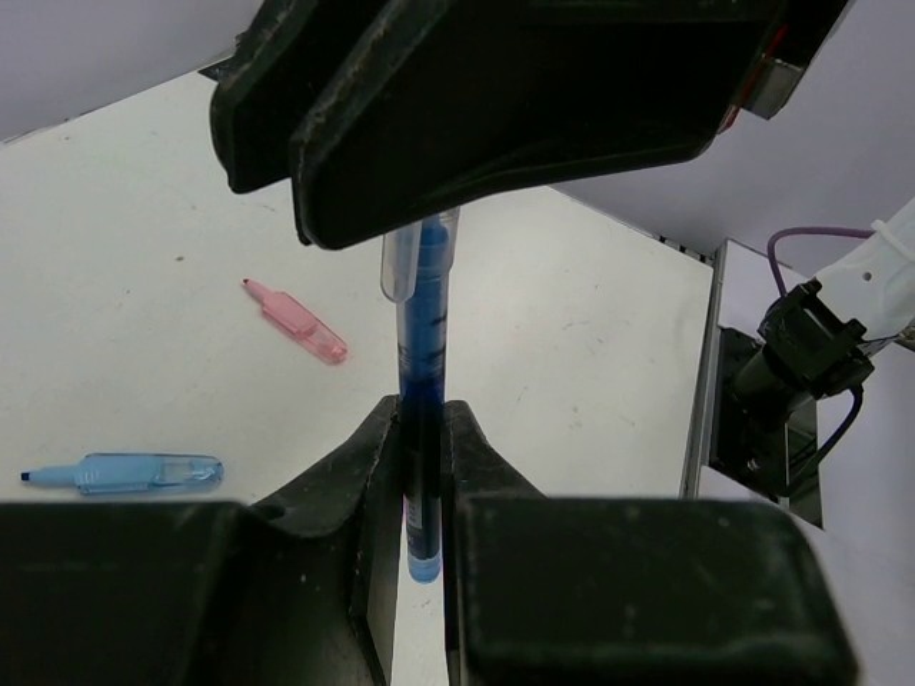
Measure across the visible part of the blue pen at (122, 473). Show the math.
Actual size ~ 2.4 cm
Edge pixels: (122, 453), (122, 492)
Size in pixels = 492 - 453 = 39 px
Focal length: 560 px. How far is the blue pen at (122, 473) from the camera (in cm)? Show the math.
Distance = focal length * actual size / size in pixels = 560 * 2.4 / 39 = 34.5 cm
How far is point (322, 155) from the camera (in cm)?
6.3
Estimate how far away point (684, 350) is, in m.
0.59
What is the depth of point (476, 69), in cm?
6.8
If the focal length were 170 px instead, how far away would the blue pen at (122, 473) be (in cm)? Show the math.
Distance = focal length * actual size / size in pixels = 170 * 2.4 / 39 = 10.5 cm
